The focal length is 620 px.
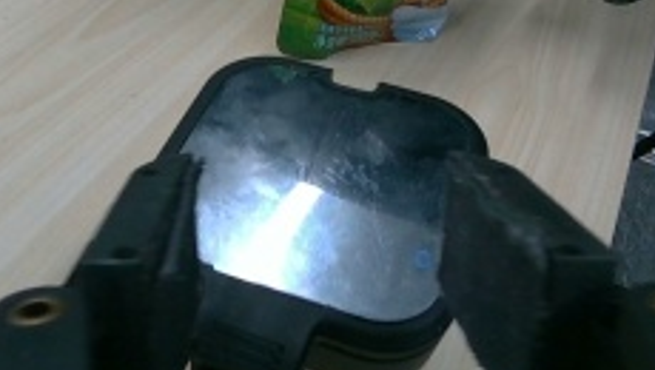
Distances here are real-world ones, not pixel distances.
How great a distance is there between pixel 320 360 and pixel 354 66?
0.652 ft

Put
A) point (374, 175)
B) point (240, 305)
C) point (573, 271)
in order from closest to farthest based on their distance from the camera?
point (573, 271) < point (240, 305) < point (374, 175)

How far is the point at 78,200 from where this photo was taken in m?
0.23

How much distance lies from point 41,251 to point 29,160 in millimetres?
46

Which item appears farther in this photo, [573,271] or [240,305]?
[240,305]

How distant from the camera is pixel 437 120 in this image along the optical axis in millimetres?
156

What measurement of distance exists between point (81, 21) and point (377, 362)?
0.25m

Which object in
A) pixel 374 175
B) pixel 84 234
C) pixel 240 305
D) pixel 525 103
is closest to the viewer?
pixel 240 305

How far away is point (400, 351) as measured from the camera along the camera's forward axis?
12.5 cm

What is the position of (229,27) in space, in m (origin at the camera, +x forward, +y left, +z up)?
(0.310, 0.051, 0.081)

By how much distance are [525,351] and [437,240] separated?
0.06m

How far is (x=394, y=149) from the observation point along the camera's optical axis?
0.489ft

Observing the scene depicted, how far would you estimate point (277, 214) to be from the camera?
13.5 centimetres

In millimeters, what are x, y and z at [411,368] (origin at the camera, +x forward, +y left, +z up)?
(132, -17, -38)

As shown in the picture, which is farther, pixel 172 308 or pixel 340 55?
pixel 340 55

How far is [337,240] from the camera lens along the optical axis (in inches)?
5.22

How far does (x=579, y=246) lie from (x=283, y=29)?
0.24 m

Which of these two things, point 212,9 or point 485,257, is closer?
point 485,257

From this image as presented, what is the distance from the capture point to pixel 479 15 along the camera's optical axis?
344mm

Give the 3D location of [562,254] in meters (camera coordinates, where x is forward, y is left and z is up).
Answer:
(0.072, -0.026, -0.008)

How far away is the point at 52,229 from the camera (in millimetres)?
226

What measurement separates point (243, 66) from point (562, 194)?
16.0cm

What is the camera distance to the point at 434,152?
148 millimetres
